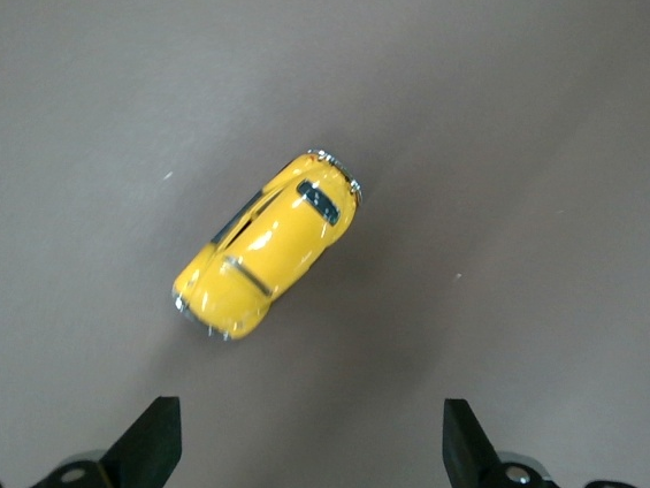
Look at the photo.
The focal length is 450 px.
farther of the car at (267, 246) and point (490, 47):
Point (490, 47).
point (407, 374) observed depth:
28.1 cm.
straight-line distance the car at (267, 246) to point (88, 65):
12.8 cm.
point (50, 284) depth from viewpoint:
23.5 cm.
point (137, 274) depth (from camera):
24.2 cm.
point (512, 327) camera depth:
28.9 cm.
